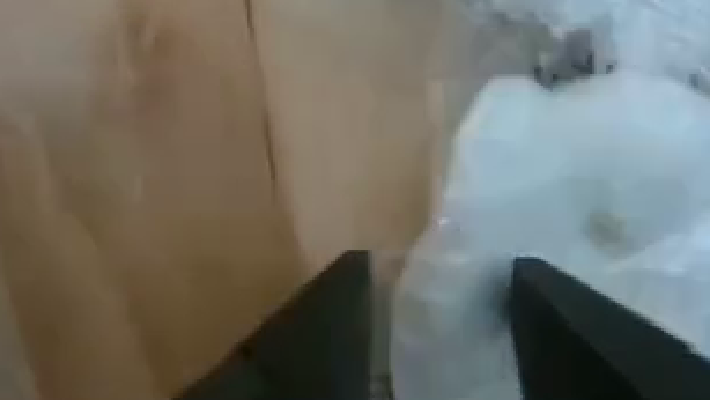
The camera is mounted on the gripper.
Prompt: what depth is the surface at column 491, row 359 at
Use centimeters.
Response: 11.4 centimeters

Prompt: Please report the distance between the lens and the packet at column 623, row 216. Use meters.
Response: 0.123 meters

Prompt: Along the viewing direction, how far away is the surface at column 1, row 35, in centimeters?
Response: 9.4 centimeters

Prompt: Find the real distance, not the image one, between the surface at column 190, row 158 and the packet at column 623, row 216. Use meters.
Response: 0.070 meters

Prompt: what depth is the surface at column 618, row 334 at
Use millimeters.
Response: 79 millimeters

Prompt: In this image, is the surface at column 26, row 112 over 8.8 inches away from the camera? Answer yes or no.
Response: No

